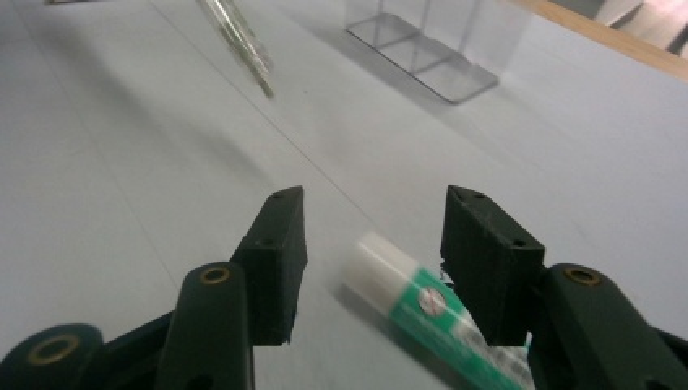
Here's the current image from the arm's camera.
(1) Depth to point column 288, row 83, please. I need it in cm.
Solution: It's roughly 24.9 centimetres from the lens.
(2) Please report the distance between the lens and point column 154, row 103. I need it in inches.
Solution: I'd estimate 8.9 inches.
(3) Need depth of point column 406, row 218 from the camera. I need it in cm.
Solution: Estimated at 18.5 centimetres.
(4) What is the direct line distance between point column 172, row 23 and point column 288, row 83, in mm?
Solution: Roughly 127 millimetres.
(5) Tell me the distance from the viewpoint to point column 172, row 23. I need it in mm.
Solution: Close to 290 millimetres.
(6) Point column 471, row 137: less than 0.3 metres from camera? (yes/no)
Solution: yes
